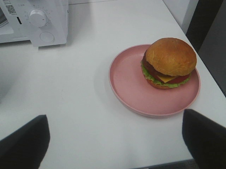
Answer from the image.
| gripper approach offset of the burger at (169, 63) | 23.7 centimeters |
| gripper approach offset of the round pink plate at (130, 85) | 28.4 centimeters |
| left/right shift for the burger at (169, 63) | right by 11.8 centimeters |
| the round pink plate at (130, 85) lateral position vs fingertips | right by 4.8 centimeters |
